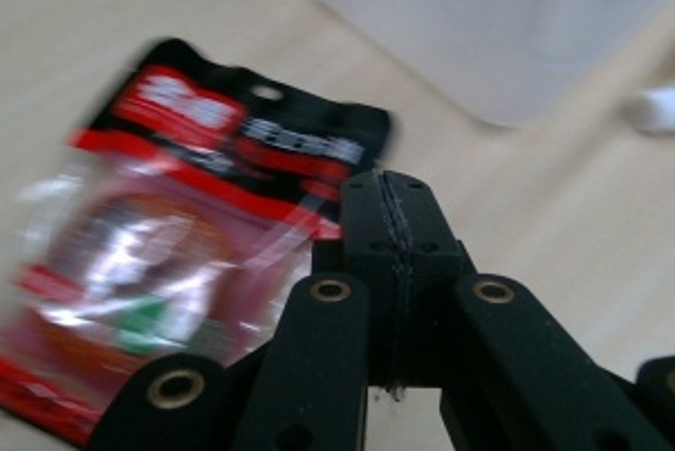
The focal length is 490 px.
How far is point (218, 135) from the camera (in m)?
0.198
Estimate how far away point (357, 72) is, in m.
0.219
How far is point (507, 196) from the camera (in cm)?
19.2
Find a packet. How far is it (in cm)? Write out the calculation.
Position in the image: (189, 203)
Opposite edges: (12, 409), (301, 93)
Apparent span = √((301 − 12)² + (409 − 93)²) = 428 px
Physical span ≈ 14.9 cm
Depth = focal length × physical span / apparent span = 490 × 14.9 / 428 = 17.1 cm
